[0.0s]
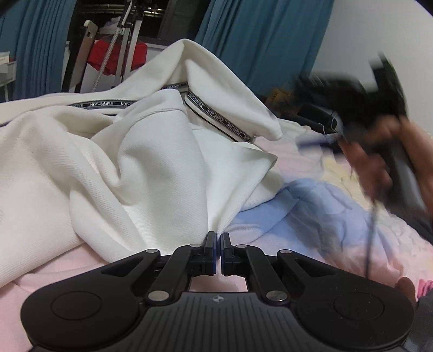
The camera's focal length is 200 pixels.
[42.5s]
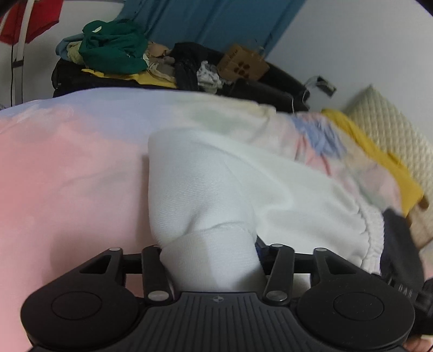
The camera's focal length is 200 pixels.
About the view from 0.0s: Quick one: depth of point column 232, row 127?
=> I'd estimate 15.8 in.
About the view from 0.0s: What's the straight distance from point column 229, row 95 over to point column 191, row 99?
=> About 3.1 in.
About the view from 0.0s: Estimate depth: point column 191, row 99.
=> I'd estimate 14.8 in.
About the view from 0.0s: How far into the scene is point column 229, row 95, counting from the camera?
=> 15.2 in, roughly.
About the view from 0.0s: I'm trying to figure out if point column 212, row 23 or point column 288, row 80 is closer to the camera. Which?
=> point column 212, row 23
